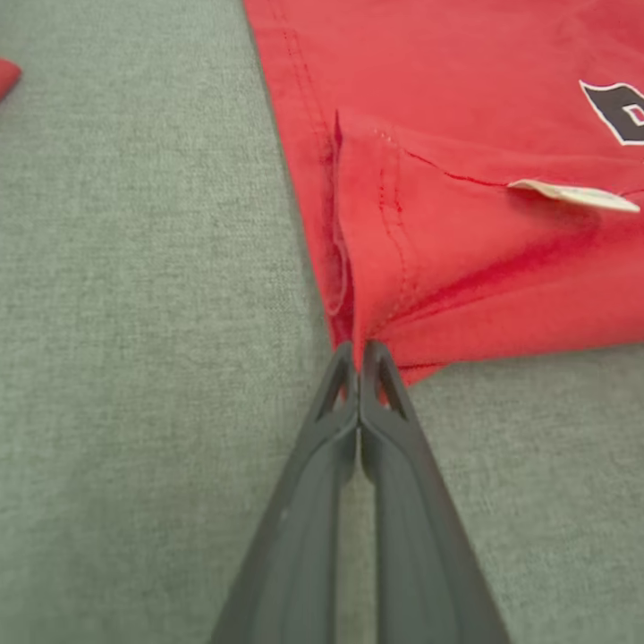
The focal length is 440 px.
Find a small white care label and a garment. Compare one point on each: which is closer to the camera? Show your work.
Small white care label: pixel (579, 195), depth ≈ 14.8 cm
Garment: pixel (447, 97), depth ≈ 17.8 cm
Depths: 14.8 < 17.8
Answer: small white care label
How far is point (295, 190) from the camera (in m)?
0.138
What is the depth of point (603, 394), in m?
0.124
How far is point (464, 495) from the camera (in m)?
0.106
